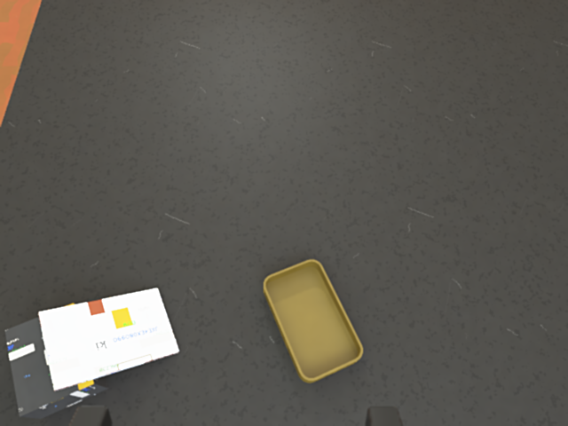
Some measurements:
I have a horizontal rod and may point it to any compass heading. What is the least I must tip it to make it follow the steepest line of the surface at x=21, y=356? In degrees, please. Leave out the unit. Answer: 0
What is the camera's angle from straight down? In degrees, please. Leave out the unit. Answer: 28
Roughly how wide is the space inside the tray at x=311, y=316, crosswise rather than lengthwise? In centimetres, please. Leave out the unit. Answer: 7.0
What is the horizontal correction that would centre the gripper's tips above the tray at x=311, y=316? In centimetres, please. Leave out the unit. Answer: 13.1
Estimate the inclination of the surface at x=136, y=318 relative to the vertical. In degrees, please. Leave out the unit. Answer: 61
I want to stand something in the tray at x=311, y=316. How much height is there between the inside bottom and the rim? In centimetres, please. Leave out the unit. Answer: 1.7
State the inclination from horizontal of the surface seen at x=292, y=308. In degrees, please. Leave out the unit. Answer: 0
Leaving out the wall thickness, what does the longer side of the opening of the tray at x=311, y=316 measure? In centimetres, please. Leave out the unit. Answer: 12.1
